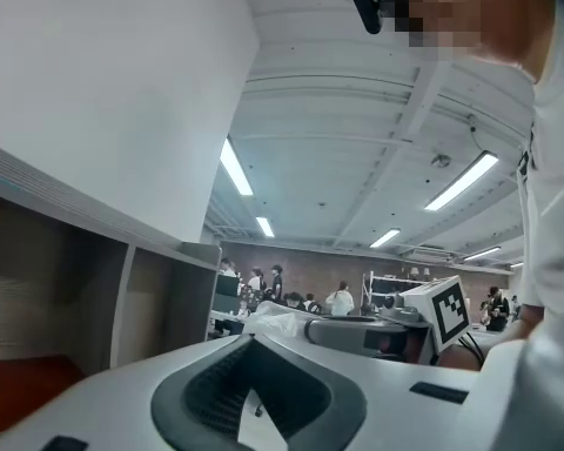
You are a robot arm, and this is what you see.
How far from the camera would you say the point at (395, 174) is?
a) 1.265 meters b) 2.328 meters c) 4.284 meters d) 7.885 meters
b

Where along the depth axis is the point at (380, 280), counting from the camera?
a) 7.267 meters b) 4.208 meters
b

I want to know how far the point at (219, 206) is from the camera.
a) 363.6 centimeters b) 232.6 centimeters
a

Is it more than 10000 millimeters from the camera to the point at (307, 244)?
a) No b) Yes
a

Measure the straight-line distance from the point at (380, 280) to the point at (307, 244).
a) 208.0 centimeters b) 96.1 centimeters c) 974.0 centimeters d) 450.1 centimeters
a

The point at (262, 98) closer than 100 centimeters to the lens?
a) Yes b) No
b

